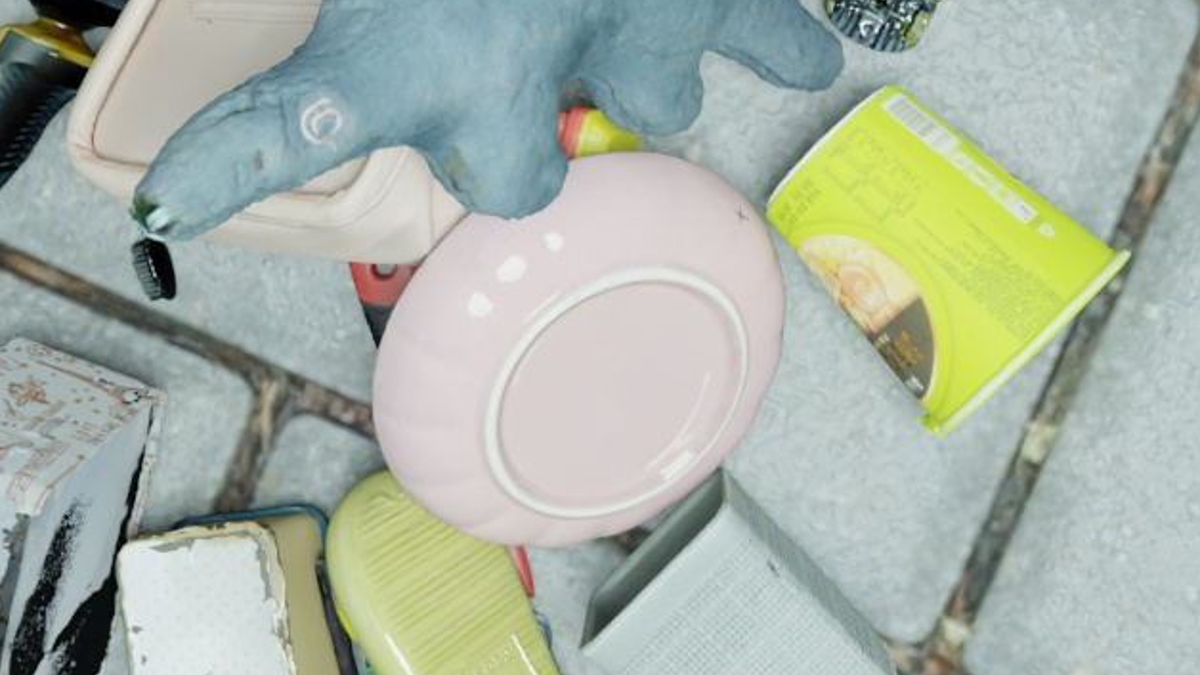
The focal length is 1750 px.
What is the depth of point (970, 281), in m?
0.693
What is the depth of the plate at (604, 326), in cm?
73.8
